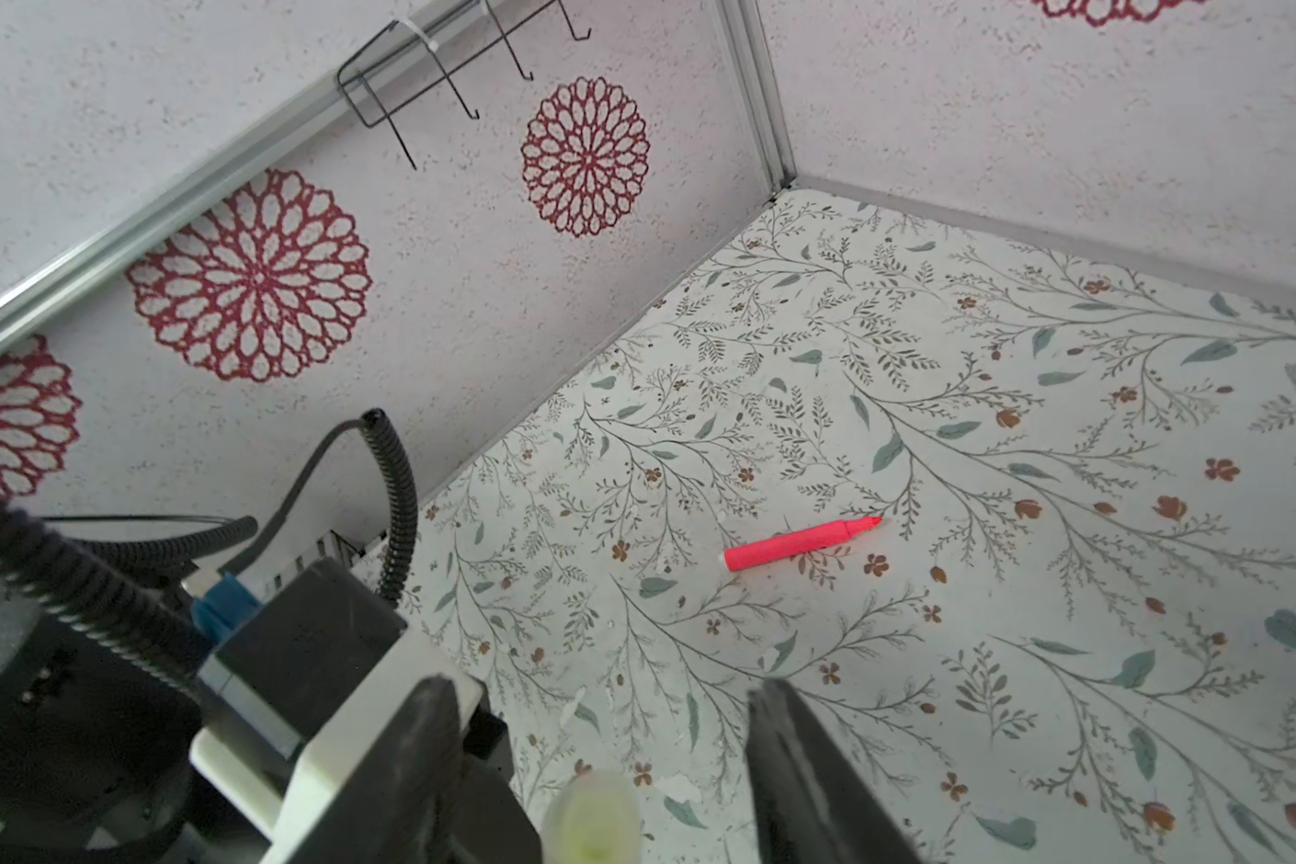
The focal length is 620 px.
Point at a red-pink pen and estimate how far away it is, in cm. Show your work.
Position in the image: (827, 535)
Edge pixels: (725, 562), (882, 521)
Apparent span = √((882 − 725)² + (562 − 521)²) = 162 px
Physical span ≈ 11.8 cm
Distance from the camera = focal length × physical span / apparent span = 620 × 11.8 / 162 = 45.2 cm
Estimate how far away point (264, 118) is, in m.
0.539
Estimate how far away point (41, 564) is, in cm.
10.8
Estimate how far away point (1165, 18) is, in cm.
42.9
